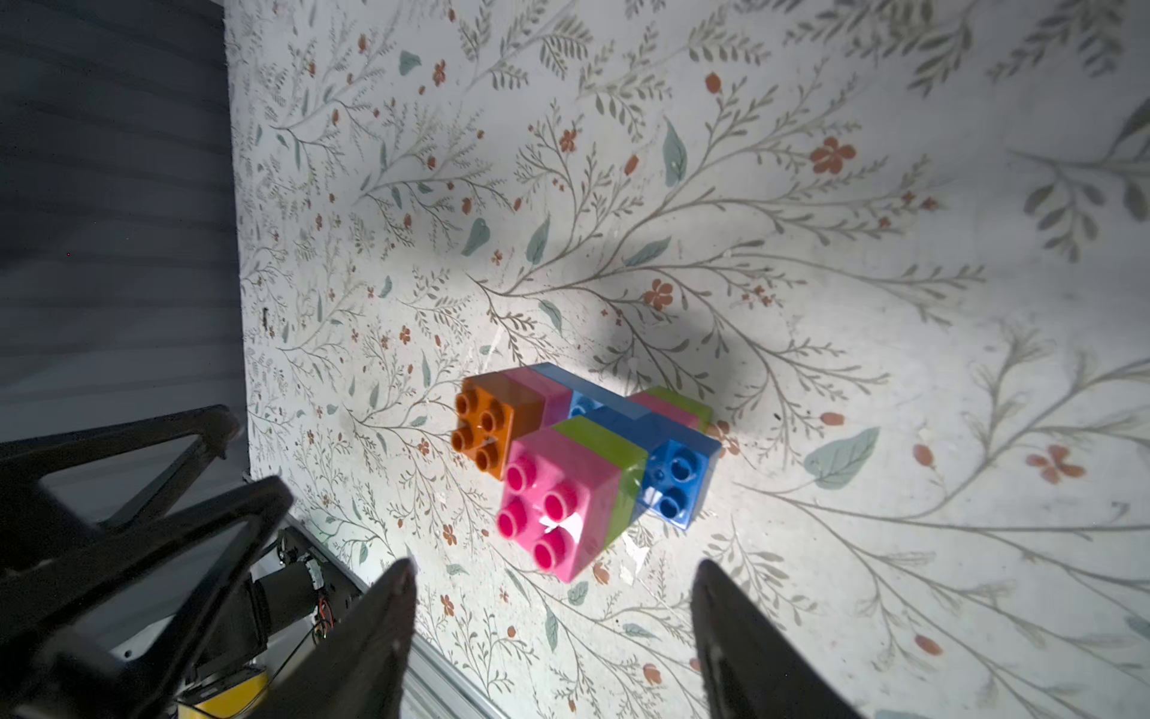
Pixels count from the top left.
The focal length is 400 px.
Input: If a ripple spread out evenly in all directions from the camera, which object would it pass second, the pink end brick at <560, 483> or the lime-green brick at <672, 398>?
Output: the lime-green brick
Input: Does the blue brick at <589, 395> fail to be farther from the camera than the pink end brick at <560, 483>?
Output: no
